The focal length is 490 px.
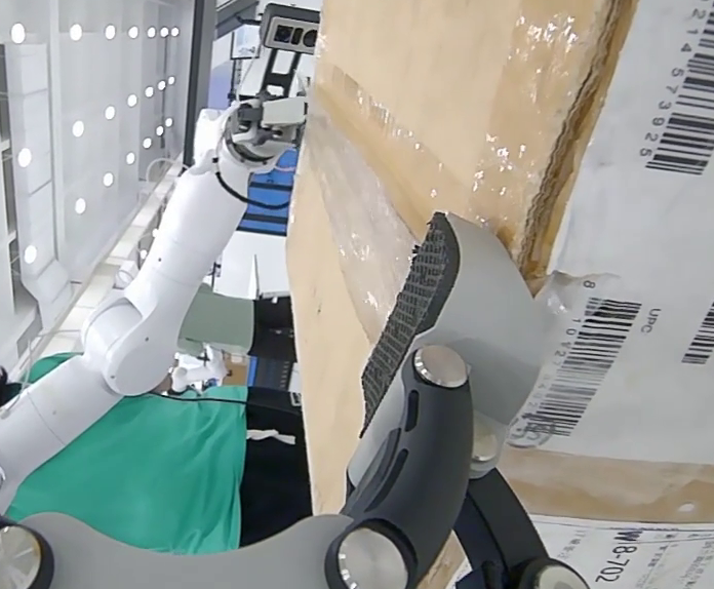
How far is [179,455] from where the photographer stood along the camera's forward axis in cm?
83.6

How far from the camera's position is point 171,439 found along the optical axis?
85.0 cm

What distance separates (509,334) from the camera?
0.334 ft

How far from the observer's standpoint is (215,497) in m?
0.828

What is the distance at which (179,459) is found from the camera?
0.832 meters

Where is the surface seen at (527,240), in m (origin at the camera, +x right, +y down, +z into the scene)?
(0.036, -0.011, 0.122)

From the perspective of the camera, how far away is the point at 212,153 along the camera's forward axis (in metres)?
0.510

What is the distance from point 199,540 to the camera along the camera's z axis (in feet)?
2.587

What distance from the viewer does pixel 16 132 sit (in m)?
4.585

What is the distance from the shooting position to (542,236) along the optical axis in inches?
4.85
